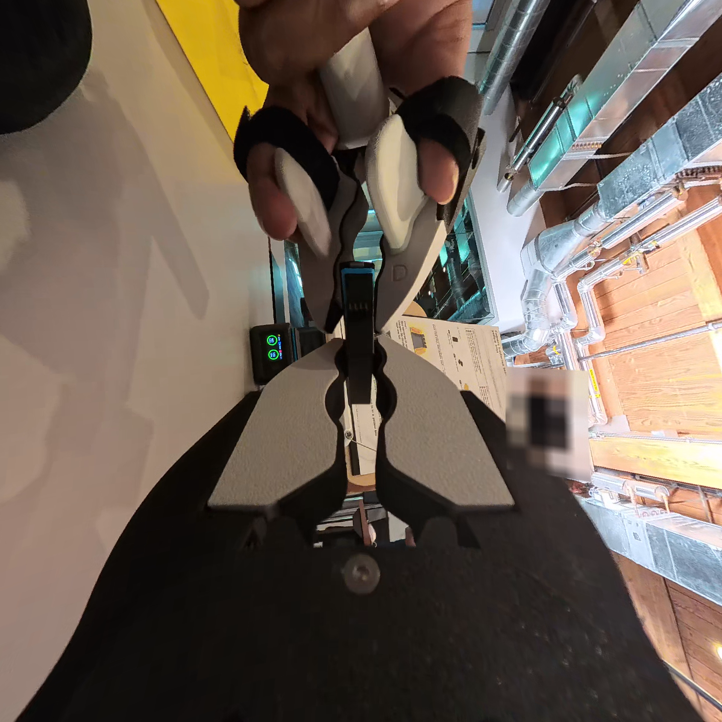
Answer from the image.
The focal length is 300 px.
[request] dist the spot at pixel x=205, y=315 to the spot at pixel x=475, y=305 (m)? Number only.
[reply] 4.479
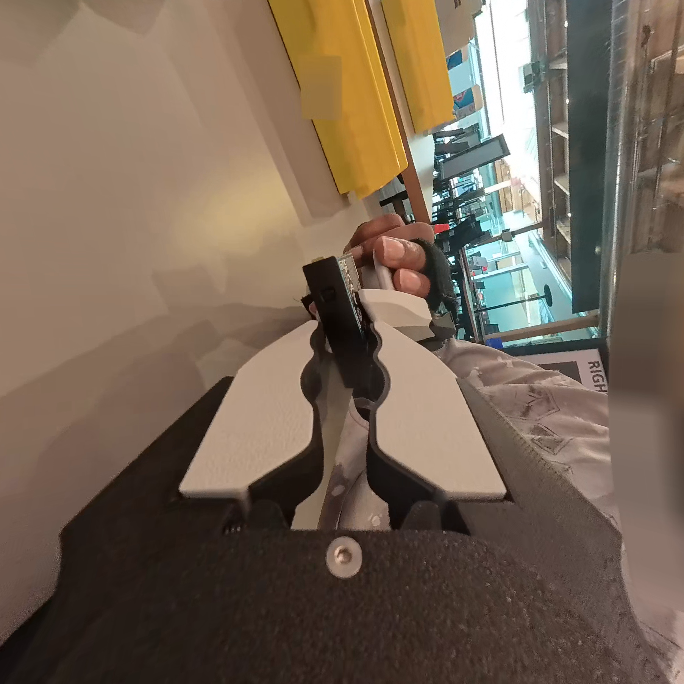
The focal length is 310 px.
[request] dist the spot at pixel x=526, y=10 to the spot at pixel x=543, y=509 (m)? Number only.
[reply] 6.644
